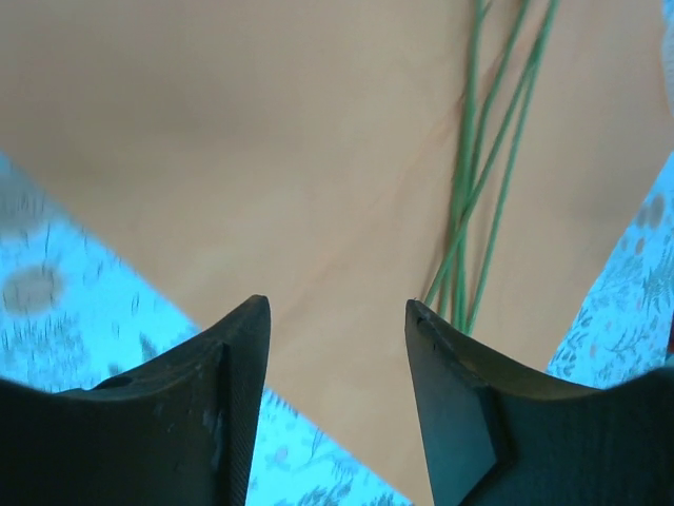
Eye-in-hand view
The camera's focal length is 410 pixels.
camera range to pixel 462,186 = 315 millimetres
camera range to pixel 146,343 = 210 millimetres
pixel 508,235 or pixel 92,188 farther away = Pixel 508,235
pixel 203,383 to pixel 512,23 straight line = 357 millimetres
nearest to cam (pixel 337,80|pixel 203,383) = Pixel 203,383
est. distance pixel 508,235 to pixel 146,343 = 296 millimetres
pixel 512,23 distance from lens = 320 millimetres
